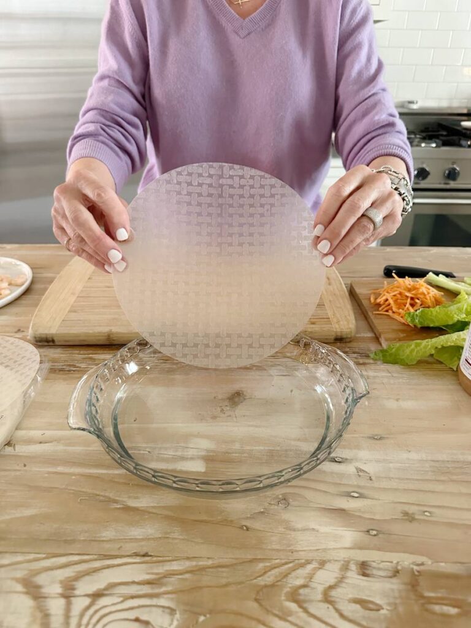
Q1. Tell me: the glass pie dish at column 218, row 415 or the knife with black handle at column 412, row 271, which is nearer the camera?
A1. It looks like the glass pie dish is nearer.

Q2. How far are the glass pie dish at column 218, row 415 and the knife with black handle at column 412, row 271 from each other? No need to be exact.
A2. It's about 37 cm.

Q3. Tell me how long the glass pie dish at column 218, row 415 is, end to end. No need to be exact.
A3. That's around 26 cm.

